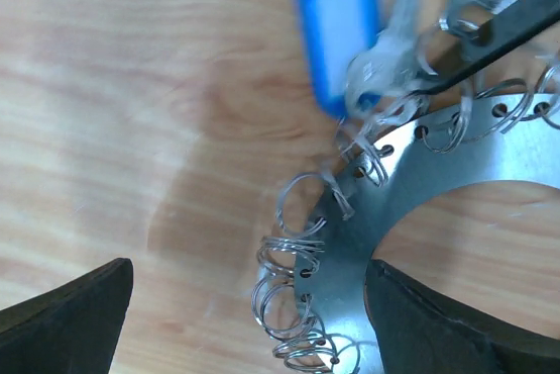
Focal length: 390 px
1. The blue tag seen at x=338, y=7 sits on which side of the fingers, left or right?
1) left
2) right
2) right
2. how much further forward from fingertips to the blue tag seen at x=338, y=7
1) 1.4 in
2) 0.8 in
1) 1.4 in
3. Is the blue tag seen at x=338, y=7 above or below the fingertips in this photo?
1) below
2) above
2) above
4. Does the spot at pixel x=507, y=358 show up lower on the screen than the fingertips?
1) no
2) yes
2) yes
